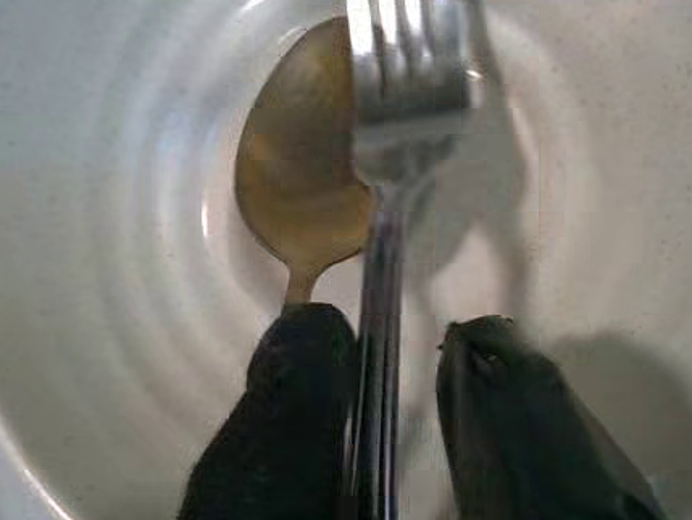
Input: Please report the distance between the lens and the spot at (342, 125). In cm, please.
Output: Roughly 13.2 cm from the viewpoint.
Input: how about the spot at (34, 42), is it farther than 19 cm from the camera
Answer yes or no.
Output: no
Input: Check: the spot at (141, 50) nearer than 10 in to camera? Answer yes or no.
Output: yes
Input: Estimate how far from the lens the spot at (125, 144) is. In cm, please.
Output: About 15.3 cm.
